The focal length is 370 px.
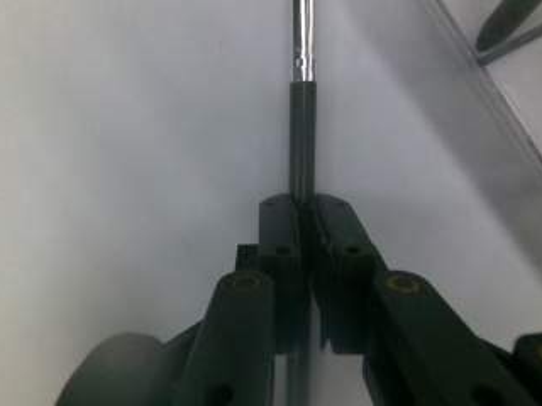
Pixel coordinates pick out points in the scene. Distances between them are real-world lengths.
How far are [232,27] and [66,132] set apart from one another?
0.195ft

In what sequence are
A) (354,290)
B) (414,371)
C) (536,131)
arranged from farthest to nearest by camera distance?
(536,131) → (354,290) → (414,371)

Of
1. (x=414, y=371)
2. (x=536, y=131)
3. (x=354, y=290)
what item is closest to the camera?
(x=414, y=371)

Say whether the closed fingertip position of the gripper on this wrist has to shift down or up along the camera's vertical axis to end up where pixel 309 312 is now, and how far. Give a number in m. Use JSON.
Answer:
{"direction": "down", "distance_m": 0.021}

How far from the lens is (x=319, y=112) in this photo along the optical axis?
0.344 ft

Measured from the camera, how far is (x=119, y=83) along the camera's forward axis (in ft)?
0.36

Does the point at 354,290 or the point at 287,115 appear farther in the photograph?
the point at 287,115

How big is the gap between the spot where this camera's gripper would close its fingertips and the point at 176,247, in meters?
0.04

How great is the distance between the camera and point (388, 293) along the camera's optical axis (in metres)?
0.06

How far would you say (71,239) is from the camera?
11.6cm

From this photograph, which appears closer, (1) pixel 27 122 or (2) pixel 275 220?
(2) pixel 275 220

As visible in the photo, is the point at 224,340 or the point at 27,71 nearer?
the point at 224,340

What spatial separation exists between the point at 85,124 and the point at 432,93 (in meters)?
0.10

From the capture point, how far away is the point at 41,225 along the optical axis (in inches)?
4.56

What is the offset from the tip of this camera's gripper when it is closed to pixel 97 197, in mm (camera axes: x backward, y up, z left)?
(-1, 8, 62)

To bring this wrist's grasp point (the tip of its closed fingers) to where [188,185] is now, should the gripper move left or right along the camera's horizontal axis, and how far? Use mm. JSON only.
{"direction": "left", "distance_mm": 33}

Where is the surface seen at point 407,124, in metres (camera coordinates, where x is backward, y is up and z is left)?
(-0.104, 0.022, -0.039)

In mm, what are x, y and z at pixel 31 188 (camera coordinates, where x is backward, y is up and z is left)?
(-115, 5, 75)

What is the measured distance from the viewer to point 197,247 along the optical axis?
0.11m

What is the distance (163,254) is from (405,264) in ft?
0.24

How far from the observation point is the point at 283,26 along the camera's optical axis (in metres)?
0.10

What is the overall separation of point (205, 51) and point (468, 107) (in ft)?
0.25

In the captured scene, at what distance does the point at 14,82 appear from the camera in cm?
11.1

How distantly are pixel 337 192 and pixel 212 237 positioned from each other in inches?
1.57

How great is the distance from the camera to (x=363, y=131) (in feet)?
0.35

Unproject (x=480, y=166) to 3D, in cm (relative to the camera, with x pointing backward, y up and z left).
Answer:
(-10.4, 1.0, -5.9)

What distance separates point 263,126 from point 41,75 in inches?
2.72
